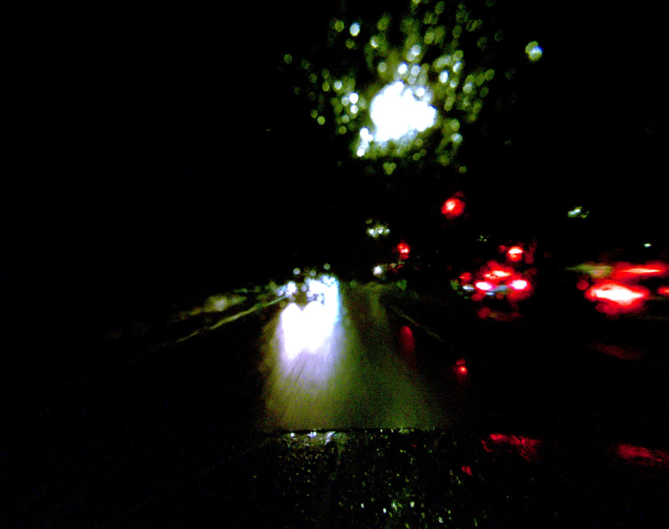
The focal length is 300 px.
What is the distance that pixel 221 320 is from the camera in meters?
11.2

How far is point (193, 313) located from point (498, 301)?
11.5 meters

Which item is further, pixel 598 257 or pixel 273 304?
pixel 598 257

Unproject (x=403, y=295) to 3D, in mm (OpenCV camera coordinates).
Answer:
(4171, 1935, 17987)

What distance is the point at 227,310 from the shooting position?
13.7 metres

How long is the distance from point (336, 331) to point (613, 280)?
6.61m

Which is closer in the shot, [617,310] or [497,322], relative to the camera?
[617,310]

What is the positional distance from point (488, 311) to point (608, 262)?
65.1 meters

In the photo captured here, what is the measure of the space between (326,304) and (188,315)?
26.5ft

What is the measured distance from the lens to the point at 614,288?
609cm

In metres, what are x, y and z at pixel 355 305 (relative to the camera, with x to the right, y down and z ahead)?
(1.00, 2.12, 14.96)

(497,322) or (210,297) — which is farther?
(210,297)

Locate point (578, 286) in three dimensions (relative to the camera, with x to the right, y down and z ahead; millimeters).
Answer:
(5847, 526, 6951)

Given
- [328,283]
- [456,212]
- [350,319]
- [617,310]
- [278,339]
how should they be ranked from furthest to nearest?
1. [328,283]
2. [456,212]
3. [350,319]
4. [278,339]
5. [617,310]

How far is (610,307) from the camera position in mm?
5875

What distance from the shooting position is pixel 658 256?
48835 millimetres

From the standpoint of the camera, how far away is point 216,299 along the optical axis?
1308cm

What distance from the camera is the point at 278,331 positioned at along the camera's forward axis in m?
9.15

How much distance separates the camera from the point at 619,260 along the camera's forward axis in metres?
55.0

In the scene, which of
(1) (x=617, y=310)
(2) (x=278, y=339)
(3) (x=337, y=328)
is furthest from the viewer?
(3) (x=337, y=328)

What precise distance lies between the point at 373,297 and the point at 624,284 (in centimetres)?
1447

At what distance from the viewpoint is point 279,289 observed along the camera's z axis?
2620 cm

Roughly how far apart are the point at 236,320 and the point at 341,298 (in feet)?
32.1
